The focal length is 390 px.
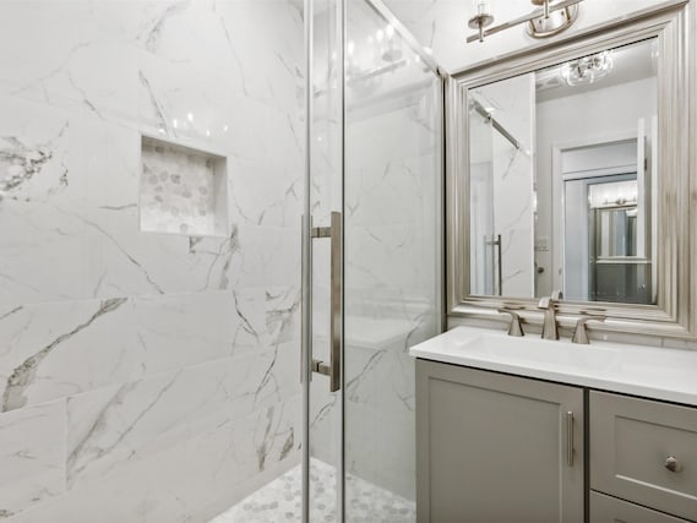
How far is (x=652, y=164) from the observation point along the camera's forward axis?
4.23 ft

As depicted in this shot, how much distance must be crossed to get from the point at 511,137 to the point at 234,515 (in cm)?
199

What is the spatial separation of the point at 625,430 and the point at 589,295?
0.56m

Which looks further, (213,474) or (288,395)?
(288,395)

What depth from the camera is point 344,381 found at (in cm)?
100

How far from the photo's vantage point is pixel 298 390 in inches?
84.7

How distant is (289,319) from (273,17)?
1.57 m

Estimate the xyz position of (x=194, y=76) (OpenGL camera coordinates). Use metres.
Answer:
(-0.65, 0.78, -1.65)

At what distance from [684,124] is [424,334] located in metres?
1.07

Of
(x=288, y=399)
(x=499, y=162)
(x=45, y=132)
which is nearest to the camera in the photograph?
(x=45, y=132)

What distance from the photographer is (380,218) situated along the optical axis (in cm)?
120

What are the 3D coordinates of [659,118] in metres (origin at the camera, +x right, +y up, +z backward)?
(1.00, 0.46, -1.28)

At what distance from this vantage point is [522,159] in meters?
1.53

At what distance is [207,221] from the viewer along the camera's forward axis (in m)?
1.79

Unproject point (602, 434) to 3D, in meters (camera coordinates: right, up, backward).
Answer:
(0.62, -0.42, -0.97)

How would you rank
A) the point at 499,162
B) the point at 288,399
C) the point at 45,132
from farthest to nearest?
the point at 288,399 → the point at 499,162 → the point at 45,132

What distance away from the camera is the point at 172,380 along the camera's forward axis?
157 cm

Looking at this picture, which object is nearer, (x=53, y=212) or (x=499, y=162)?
(x=53, y=212)

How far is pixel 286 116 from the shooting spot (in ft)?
6.88

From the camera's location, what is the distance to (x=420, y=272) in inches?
58.4

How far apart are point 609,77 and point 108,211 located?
5.90ft

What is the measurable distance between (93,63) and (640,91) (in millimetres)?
1838

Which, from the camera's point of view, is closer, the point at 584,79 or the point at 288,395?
the point at 584,79
